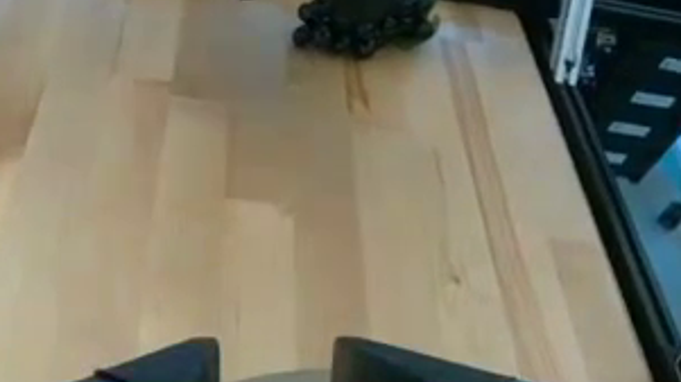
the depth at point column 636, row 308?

I'd say 21.3in.

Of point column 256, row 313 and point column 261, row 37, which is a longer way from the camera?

Point column 261, row 37 is farther.

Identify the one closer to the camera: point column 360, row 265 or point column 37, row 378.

Point column 37, row 378 is nearer the lens.

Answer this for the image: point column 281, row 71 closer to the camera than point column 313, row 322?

no

